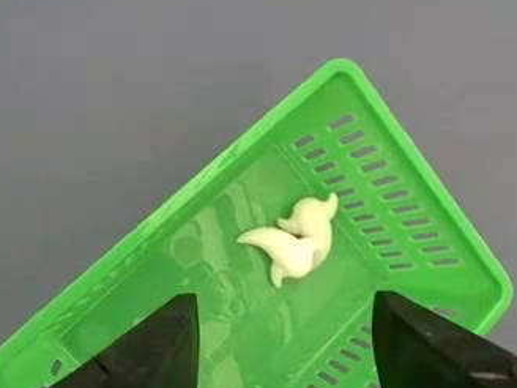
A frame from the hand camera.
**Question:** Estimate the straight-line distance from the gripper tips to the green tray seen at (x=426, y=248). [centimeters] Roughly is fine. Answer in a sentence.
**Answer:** The Euclidean distance from the gripper fingertips to the green tray seen at (x=426, y=248) is 11 cm.

